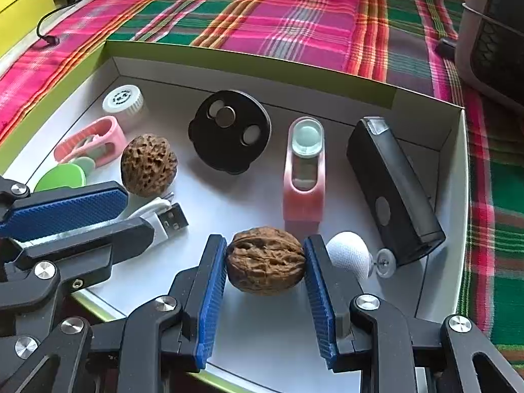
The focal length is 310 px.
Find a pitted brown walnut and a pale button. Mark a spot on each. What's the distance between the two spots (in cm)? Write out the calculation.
Pitted brown walnut: pixel (149, 164), depth: about 13.9 cm
Pale button: pixel (307, 138), depth: about 14.3 cm
Offset across the image: about 7.5 cm
Depth offset = 14.3 - 13.9 = 0.4 cm
Distance = sqrt(offset across the image^2 + depth offset^2) = sqrt(7.5^2 + 0.4^2) = 7.5 cm
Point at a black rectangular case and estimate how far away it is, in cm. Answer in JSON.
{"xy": [395, 189], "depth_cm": 11.8}
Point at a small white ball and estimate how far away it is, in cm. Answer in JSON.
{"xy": [347, 254], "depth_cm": 10.9}
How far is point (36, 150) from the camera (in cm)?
17.0
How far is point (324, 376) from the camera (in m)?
0.100
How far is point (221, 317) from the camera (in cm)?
11.9
